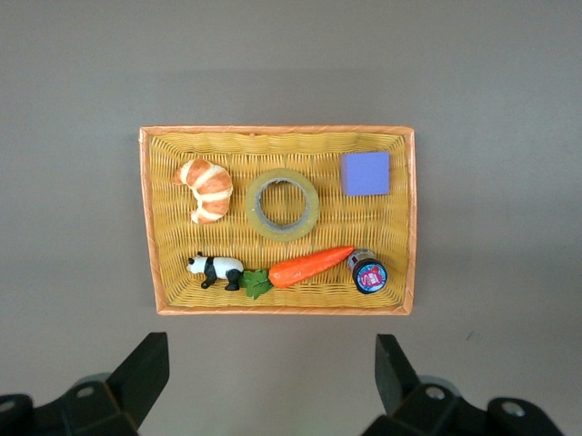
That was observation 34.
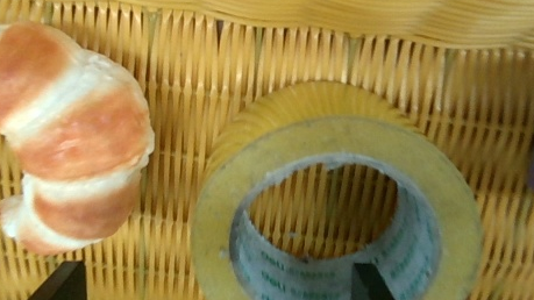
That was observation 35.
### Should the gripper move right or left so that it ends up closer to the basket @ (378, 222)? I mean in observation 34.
right

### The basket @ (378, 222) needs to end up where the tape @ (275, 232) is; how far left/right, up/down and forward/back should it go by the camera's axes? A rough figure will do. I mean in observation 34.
left: 17 centimeters; down: 1 centimeter; back: 4 centimeters

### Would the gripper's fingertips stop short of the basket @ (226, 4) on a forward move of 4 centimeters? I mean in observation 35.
no

